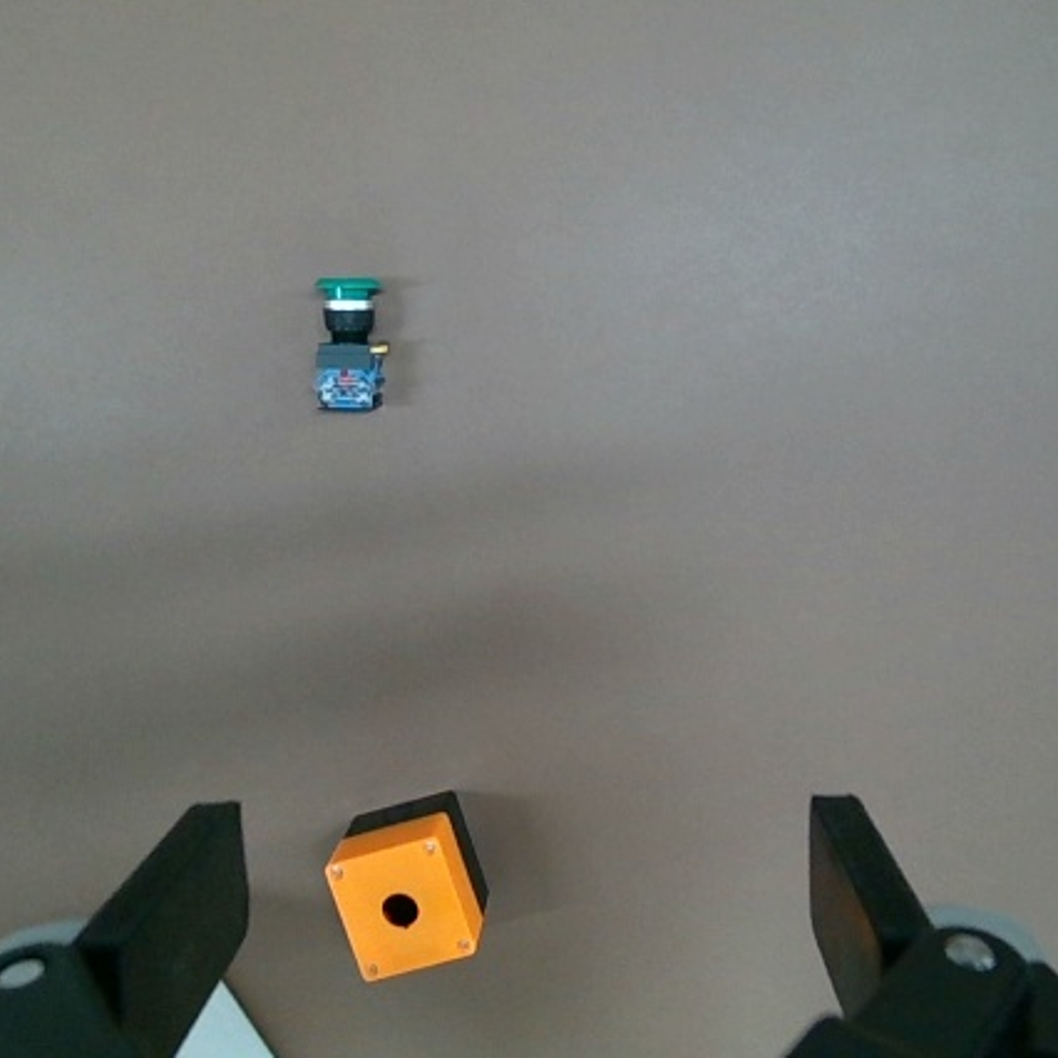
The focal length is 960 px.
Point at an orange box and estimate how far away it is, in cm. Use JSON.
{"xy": [403, 885], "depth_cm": 57.4}
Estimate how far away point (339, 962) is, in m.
0.651
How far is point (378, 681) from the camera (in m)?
0.624
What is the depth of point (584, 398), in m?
0.596
